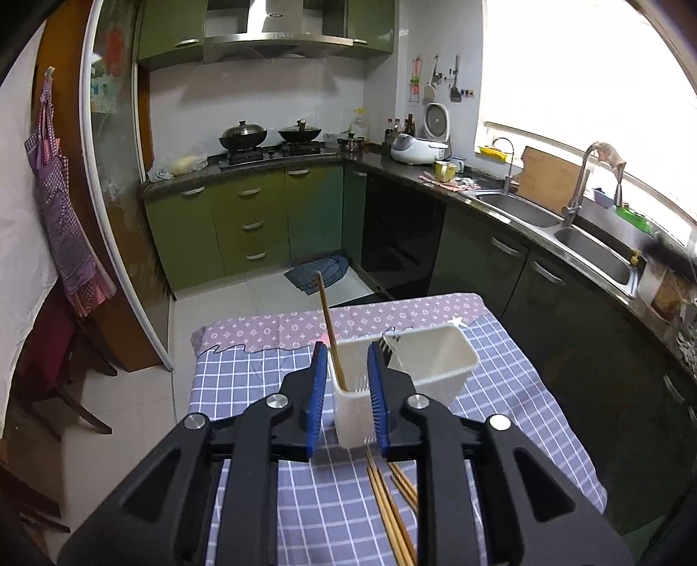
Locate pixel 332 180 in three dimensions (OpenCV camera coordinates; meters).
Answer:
(-0.088, -0.689, 1.661)

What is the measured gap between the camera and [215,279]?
1678mm

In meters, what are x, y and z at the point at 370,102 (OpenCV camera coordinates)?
(0.207, -1.526, 1.850)

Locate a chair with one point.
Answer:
[57,370]

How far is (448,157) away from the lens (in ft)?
4.686

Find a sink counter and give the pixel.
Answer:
[580, 248]

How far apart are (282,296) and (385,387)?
1669 mm

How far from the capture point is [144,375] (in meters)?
1.095

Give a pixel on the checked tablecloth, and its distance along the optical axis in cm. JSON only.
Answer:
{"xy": [262, 379], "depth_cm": 39.1}

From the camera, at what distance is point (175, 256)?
4.704ft

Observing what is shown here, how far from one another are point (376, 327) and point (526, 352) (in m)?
0.695

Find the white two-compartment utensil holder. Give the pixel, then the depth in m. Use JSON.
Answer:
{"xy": [436, 362], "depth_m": 0.296}

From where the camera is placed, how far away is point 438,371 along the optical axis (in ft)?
0.988

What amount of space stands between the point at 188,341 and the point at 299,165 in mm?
1238

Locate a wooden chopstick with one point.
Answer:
[329, 322]

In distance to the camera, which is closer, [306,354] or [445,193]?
[306,354]

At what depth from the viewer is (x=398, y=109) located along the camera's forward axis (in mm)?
1652

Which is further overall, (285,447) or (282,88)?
(282,88)

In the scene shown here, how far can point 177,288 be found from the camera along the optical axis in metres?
1.561

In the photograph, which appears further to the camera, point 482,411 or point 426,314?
point 426,314

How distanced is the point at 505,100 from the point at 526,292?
3.609ft

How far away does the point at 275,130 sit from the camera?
1.767 meters
